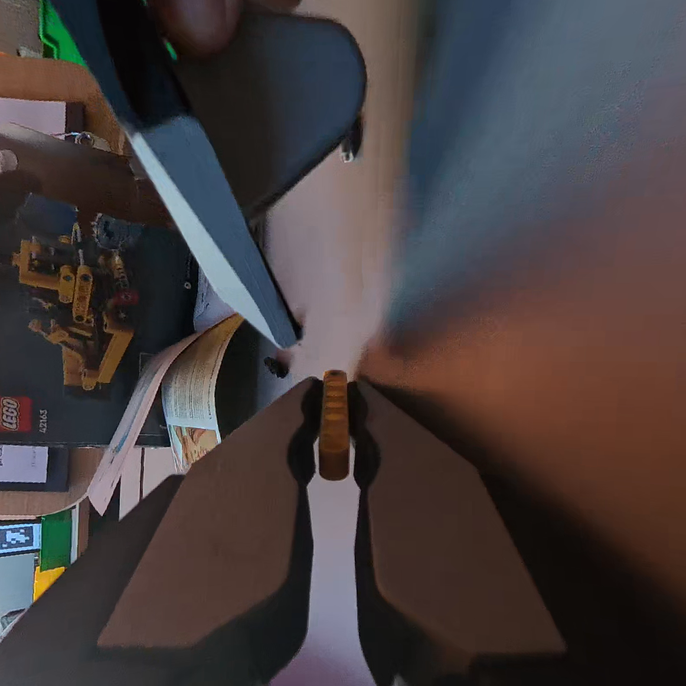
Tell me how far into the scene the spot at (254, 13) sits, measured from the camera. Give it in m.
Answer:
Approx. 0.124 meters
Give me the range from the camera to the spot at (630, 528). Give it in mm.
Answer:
Approx. 79 millimeters
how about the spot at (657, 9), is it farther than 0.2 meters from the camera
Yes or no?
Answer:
No
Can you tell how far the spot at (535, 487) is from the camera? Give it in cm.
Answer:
Approx. 9.5 centimeters
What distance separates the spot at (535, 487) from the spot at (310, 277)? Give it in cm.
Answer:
Approx. 12.6 centimeters
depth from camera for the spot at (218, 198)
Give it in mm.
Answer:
Approx. 120 millimeters
